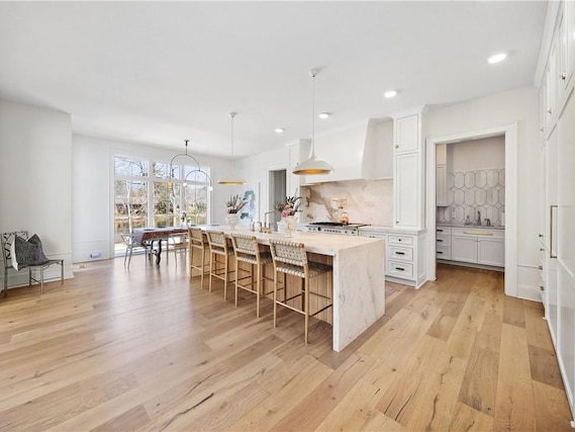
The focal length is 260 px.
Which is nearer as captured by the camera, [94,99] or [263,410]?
[263,410]

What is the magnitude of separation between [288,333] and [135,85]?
11.3 feet

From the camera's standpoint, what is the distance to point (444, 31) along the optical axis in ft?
7.45

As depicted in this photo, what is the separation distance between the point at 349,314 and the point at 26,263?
431 centimetres

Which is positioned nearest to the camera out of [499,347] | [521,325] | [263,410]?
[263,410]

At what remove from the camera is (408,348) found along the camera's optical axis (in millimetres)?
2218

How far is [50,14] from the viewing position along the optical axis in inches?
80.2

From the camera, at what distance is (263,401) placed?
1.62 m

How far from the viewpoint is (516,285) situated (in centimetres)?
341

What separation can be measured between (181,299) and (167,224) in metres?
4.14

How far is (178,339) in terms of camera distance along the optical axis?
2.33m

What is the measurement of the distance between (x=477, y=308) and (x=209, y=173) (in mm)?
7021

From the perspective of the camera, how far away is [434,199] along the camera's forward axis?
410 centimetres

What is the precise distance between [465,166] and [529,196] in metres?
2.22

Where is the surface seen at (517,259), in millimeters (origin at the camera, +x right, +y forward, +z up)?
(3042, 3430, -576)

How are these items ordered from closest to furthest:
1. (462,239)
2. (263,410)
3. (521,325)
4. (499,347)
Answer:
(263,410)
(499,347)
(521,325)
(462,239)

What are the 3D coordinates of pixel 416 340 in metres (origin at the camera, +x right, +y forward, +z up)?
(1.17, 2.34, -1.13)

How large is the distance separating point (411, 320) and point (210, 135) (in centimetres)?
493

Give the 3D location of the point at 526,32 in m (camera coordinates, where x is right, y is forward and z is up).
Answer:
(2.13, 2.31, 1.62)

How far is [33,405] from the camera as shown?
156 centimetres

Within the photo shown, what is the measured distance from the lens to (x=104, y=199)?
5843 mm

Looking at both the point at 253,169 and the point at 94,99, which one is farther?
the point at 253,169

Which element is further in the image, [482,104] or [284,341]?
[482,104]
